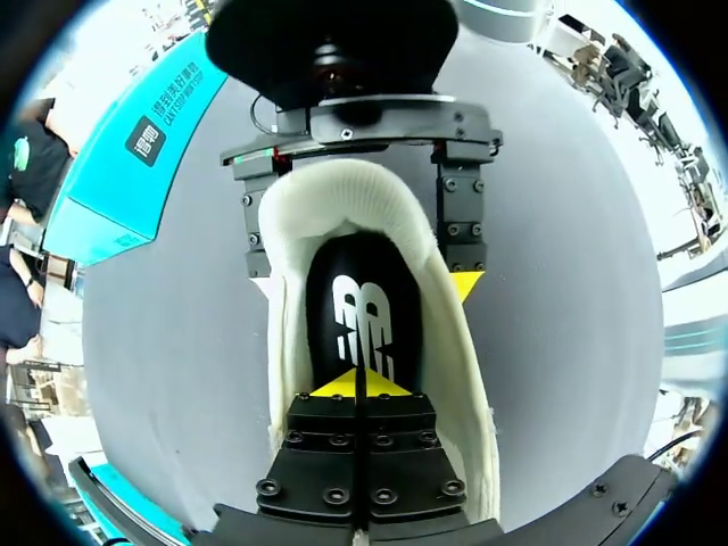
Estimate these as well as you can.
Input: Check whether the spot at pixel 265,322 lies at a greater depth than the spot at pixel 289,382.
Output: yes
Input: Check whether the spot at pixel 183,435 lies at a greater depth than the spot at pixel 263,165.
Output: yes
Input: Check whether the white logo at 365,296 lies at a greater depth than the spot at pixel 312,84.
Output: yes
